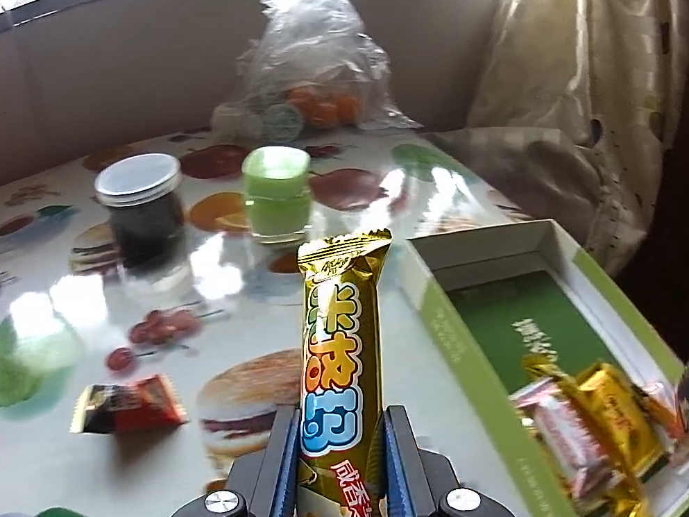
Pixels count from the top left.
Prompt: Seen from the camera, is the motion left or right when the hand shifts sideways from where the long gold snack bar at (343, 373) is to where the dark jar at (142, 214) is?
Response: left

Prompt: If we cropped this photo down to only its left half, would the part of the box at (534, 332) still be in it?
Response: no

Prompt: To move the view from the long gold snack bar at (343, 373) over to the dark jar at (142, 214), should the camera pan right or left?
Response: left

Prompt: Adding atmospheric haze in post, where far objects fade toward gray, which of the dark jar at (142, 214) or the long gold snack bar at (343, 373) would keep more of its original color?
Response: the long gold snack bar

